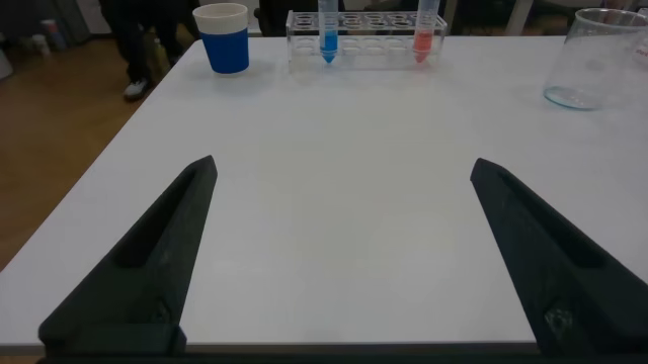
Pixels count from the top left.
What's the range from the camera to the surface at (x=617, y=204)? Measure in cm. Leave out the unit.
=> 30.4
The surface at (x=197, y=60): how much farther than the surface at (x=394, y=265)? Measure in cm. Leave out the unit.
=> 30.1
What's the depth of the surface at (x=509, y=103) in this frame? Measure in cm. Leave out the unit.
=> 44.4
